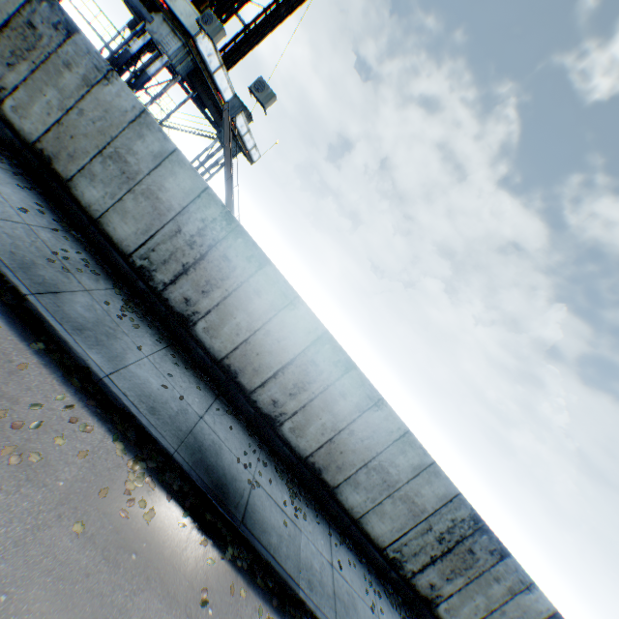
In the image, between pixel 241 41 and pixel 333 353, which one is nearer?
pixel 333 353

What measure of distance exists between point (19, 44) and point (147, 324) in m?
7.61

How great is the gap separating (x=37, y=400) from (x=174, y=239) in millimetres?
4899

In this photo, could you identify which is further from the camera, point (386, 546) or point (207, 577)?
point (386, 546)

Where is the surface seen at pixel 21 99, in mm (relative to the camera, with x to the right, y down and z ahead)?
(-7278, -5321, 7828)

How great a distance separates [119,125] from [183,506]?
8.89 m

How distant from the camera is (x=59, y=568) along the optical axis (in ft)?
11.3

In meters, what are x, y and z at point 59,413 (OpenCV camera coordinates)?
(-3.74, 1.55, 4.62)

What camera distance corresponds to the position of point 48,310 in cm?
551

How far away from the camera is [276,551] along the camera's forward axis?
6.18 m

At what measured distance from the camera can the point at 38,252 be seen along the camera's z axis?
6.31 metres

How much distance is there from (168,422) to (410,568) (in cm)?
850

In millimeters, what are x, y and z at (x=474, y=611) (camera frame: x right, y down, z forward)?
(4970, 9109, 9328)

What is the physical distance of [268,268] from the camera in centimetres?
827

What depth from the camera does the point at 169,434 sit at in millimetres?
5926

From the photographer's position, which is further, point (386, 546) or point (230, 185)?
point (230, 185)

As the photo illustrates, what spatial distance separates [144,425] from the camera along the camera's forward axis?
220 inches

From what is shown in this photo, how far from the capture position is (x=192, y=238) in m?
8.18

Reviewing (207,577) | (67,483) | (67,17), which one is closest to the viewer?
(67,483)

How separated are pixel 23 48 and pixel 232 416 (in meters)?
10.7

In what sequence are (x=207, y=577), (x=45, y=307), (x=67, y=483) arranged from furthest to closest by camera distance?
(x=45, y=307) > (x=207, y=577) > (x=67, y=483)

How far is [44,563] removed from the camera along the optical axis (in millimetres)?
3357

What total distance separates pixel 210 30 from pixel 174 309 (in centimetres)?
976
